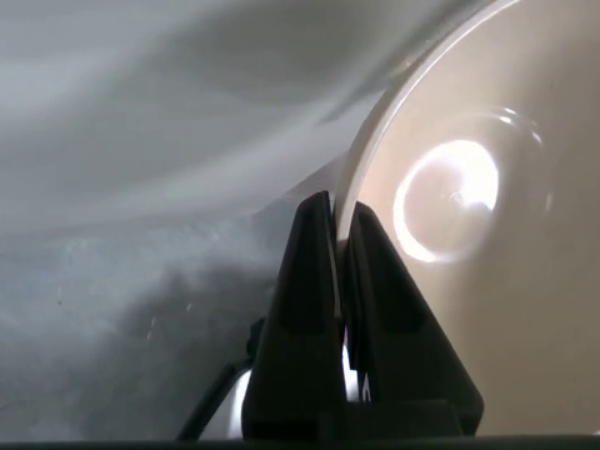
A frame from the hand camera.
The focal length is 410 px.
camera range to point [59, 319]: 64 cm
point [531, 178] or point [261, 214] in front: point [531, 178]
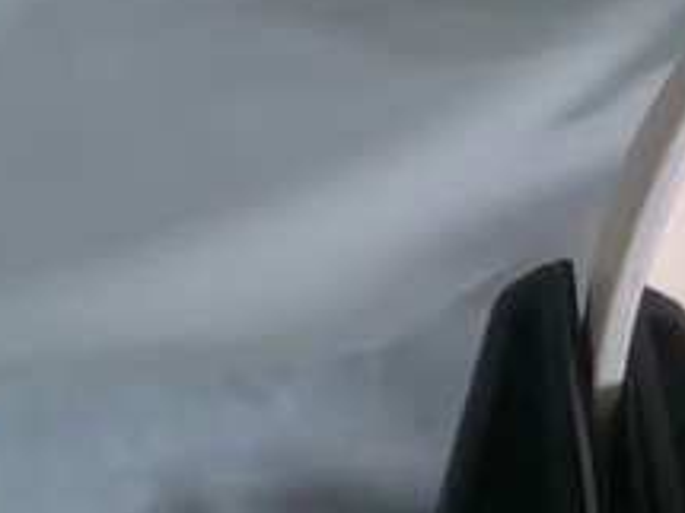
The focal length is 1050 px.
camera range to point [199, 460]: 75 cm
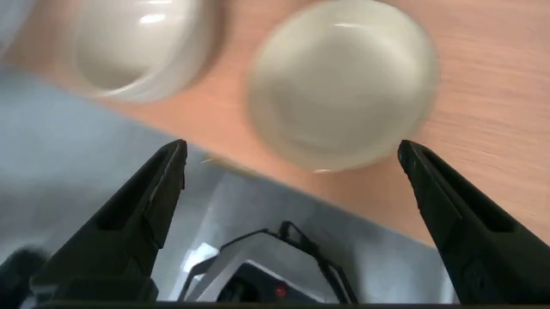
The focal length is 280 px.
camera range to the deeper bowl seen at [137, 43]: 30 cm
